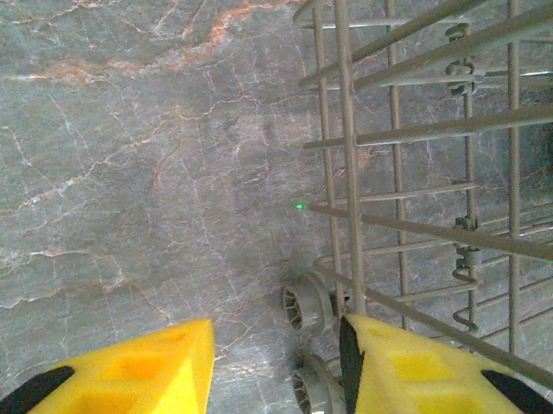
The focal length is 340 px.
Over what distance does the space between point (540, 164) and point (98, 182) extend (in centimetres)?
34.3

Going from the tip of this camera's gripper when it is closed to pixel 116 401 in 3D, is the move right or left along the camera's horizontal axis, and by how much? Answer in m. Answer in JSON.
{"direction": "left", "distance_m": 0.029}

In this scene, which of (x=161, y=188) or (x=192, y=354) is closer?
(x=192, y=354)

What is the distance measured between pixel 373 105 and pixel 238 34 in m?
0.096

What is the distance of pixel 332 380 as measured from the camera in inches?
7.37

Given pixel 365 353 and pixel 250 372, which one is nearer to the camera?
pixel 365 353

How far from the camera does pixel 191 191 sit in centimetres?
18.1

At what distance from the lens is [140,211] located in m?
0.172

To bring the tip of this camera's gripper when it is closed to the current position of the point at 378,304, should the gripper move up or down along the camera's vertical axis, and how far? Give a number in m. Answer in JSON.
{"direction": "down", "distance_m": 0.032}

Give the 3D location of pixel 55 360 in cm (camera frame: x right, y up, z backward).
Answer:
(-10.4, -7.4, -16.2)

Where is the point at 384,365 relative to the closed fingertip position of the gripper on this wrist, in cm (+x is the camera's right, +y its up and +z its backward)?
(2.0, 0.4, 2.9)

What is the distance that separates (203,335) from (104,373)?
23 millimetres

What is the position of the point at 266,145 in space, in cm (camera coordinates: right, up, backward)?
(-0.3, 3.6, -19.5)

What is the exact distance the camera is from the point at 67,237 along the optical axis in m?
0.160

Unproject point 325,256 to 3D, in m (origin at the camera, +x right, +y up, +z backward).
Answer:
(0.033, -0.031, -0.213)

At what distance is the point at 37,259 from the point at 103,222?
0.032 m

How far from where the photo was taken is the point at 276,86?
195 mm

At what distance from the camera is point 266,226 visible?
199 mm

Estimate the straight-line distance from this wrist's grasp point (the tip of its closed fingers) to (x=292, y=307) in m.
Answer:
0.107

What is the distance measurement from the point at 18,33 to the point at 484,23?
29.8 centimetres

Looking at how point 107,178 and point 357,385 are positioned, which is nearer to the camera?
point 357,385

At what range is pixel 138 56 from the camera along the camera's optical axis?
0.544ft

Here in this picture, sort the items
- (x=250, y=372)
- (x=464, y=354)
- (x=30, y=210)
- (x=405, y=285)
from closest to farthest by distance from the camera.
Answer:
(x=464, y=354) → (x=30, y=210) → (x=250, y=372) → (x=405, y=285)

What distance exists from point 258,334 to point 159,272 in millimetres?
70

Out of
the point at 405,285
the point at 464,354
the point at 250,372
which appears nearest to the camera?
the point at 464,354

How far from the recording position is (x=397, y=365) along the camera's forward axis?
7.0 cm

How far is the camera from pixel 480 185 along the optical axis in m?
0.265
